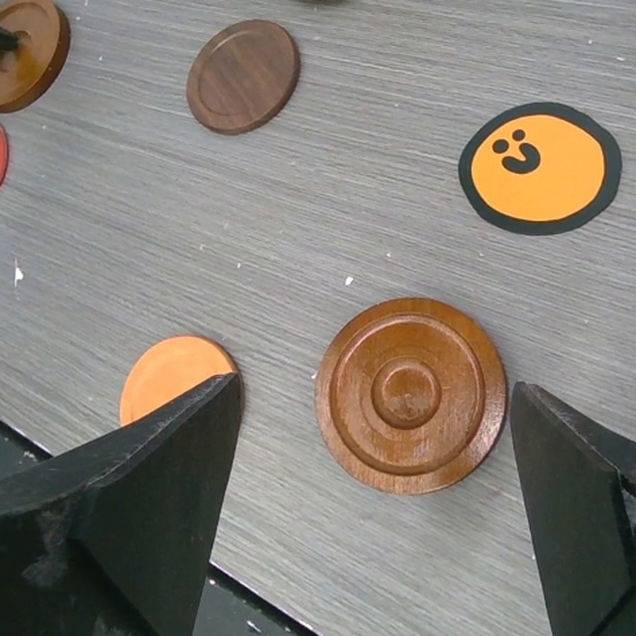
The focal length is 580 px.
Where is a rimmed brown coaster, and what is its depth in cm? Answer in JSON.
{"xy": [412, 376], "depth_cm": 32.8}
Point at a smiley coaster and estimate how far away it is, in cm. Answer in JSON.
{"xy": [539, 162], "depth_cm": 33.6}
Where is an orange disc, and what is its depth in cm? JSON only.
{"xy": [186, 360], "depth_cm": 37.7}
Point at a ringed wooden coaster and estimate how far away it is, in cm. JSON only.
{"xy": [7, 77], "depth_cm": 48.8}
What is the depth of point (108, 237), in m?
0.429
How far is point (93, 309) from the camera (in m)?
0.419
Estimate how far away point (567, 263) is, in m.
0.321
